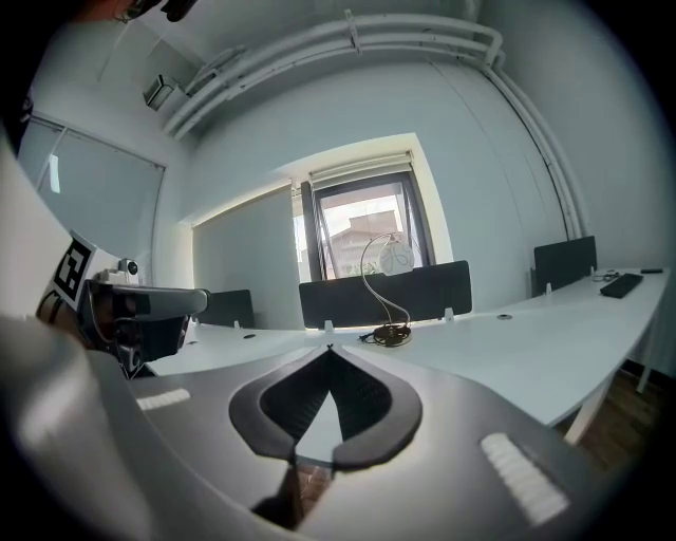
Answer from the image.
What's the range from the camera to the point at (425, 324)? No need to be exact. 62 centimetres
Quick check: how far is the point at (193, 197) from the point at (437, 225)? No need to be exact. 194 centimetres
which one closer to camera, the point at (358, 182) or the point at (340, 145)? the point at (340, 145)
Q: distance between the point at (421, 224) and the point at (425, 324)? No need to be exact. 64 centimetres
